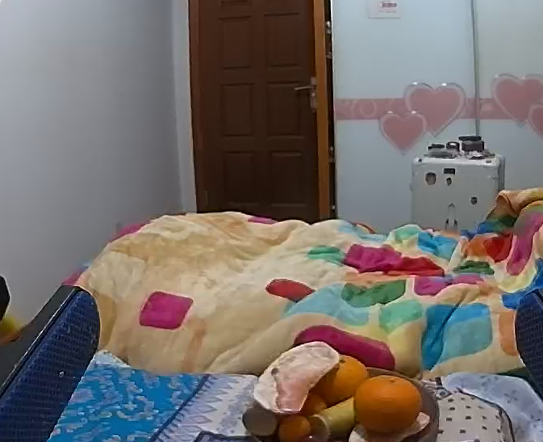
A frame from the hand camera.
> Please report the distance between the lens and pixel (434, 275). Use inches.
44.0 inches.
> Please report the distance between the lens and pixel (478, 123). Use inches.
83.8 inches.
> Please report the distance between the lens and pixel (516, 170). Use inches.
83.3 inches.
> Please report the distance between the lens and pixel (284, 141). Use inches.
117.0 inches.
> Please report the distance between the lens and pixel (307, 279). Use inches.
40.4 inches.
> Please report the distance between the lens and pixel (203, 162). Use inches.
124.4 inches.
